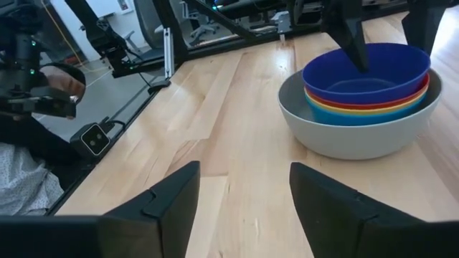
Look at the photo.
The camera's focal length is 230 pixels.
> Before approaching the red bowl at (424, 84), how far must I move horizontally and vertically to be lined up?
0.172 metres right, 0.020 metres up
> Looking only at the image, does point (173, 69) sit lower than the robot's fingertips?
no
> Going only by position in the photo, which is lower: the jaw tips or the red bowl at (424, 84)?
the jaw tips
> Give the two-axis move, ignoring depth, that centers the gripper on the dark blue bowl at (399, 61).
0.180 metres right, 0.038 metres up
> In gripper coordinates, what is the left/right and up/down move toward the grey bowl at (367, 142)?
0.124 metres right, 0.033 metres down
